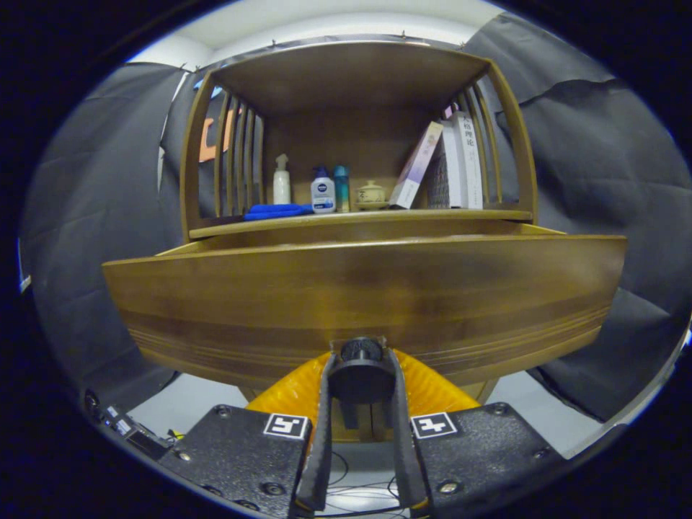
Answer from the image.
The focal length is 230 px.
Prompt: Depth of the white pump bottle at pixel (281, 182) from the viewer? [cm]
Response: 55.5 centimetres

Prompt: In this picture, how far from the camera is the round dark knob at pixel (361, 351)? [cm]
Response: 12.1 centimetres

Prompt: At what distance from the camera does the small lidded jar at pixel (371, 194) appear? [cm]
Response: 52.6 centimetres

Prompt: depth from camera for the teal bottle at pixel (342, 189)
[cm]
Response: 58.0 centimetres

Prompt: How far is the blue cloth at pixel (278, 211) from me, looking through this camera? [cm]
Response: 47.7 centimetres

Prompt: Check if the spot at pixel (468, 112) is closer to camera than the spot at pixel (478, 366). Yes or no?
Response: No

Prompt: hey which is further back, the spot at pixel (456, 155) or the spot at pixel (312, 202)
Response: The spot at pixel (312, 202)

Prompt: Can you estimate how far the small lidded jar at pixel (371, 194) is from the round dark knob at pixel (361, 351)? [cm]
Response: 47.0 centimetres

